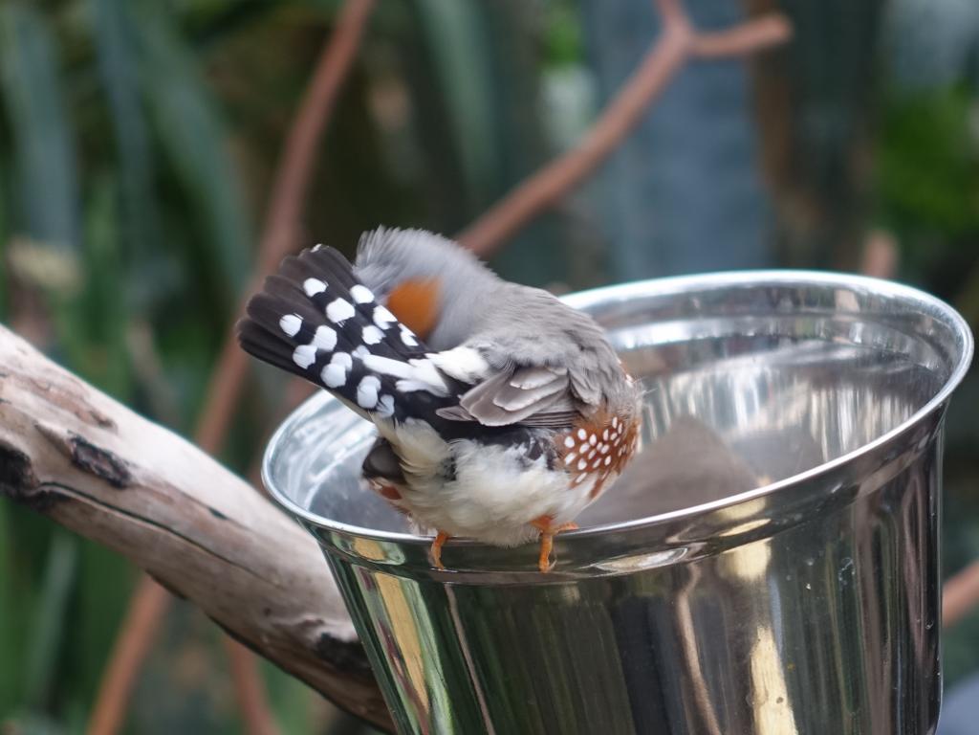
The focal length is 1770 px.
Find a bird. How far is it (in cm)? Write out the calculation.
Location: (454, 383)
Opposite edges: (278, 269), (607, 486)
Size in pixels = √((607 − 278)² + (486 − 269)²) = 394 px
Physical size ≈ 6.8 cm
Distance = focal length × physical size / size in pixels = 1770 × 6.8 / 394 = 30.5 cm
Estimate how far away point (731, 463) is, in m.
0.382
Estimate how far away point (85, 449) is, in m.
0.335
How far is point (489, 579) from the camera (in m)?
0.286
